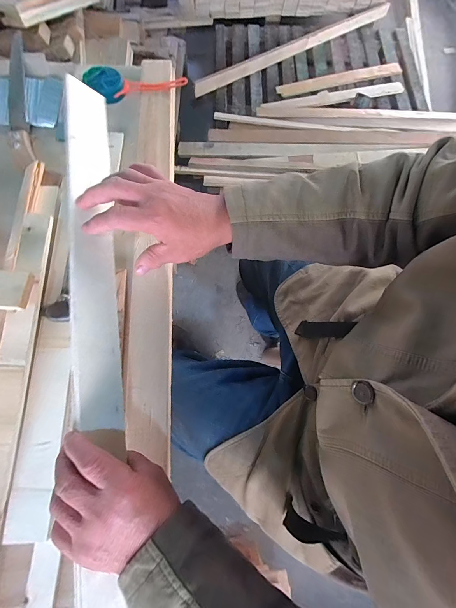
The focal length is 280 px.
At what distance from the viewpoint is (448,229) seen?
0.847ft

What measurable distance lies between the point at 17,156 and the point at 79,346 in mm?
446

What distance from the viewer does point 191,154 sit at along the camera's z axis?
110.2 cm

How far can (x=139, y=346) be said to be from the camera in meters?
0.429

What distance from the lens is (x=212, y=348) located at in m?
1.017

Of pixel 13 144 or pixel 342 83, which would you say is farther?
pixel 342 83

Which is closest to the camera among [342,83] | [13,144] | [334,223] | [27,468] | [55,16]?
[334,223]

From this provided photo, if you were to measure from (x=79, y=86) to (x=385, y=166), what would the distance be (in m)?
0.397

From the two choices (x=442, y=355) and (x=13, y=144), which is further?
(x=13, y=144)

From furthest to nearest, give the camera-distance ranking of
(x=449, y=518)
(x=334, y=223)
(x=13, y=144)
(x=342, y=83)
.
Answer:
(x=342, y=83) > (x=13, y=144) > (x=334, y=223) > (x=449, y=518)

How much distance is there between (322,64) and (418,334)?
1629 mm

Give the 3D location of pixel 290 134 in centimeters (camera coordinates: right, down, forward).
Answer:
(24.9, -67.2, 111.2)

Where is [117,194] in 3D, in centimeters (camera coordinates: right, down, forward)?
(-12.0, -11.9, 30.5)

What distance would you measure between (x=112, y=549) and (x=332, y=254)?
379 mm

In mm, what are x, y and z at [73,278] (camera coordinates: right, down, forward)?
(-178, -29, 324)

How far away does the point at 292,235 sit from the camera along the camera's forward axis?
32.8cm

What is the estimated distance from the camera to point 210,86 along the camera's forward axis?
1.230m

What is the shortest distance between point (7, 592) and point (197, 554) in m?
0.283

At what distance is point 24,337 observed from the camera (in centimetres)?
38.0

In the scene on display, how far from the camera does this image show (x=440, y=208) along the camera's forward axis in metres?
0.255

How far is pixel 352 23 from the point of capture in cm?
131.1

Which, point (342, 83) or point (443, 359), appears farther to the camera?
point (342, 83)

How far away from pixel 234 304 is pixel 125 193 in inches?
31.66
